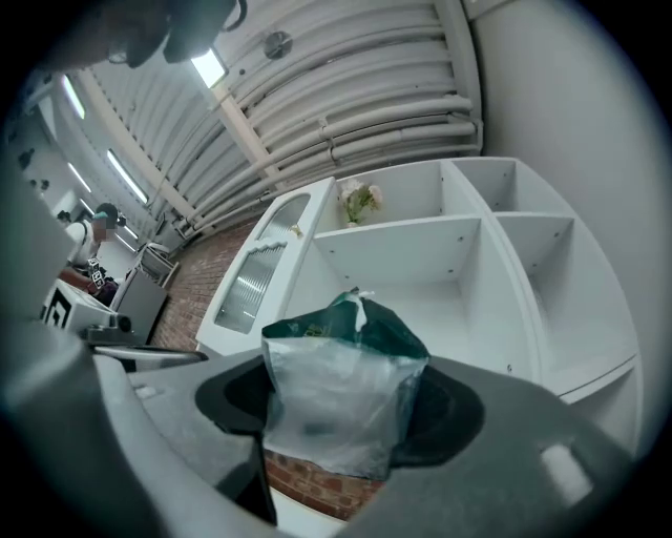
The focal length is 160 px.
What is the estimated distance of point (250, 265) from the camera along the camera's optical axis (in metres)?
0.44

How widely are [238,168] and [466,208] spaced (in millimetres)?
2311

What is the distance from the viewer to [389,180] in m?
0.55

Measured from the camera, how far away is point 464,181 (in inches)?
13.26

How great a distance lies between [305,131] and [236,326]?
1.71m

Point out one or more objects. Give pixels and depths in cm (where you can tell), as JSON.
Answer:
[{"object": "ribbed pane", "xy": [254, 277], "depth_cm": 39.6}, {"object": "brick wall", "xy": [316, 481]}]

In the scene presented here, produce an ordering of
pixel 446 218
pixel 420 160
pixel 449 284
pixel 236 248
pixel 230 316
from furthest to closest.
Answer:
pixel 236 248 → pixel 420 160 → pixel 449 284 → pixel 230 316 → pixel 446 218

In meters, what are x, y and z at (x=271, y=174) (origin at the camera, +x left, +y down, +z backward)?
(0.648, -0.894, -1.359)

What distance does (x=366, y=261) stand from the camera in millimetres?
452

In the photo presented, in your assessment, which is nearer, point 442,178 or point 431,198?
point 442,178

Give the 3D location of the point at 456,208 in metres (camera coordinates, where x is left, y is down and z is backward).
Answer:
(-0.362, -0.176, -0.402)

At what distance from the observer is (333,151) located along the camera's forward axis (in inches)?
40.90

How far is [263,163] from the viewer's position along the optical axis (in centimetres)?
115.7

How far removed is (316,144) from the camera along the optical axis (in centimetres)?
104.4

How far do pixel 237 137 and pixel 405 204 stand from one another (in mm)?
1662

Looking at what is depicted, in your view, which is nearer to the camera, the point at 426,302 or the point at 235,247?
the point at 426,302

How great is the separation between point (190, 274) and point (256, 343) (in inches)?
86.33

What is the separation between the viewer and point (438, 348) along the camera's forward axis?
355 mm
